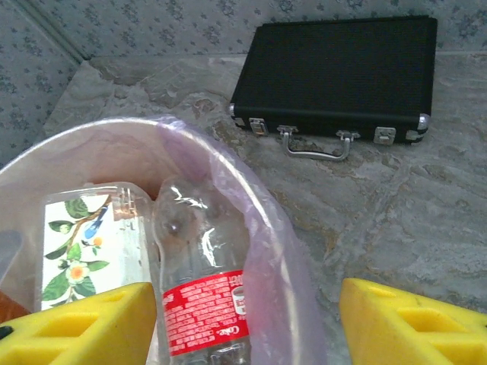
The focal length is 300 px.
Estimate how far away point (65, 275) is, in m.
0.154
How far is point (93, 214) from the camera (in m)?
0.165
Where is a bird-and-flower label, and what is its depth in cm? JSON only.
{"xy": [81, 251], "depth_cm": 15.8}
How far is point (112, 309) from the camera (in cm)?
7.2
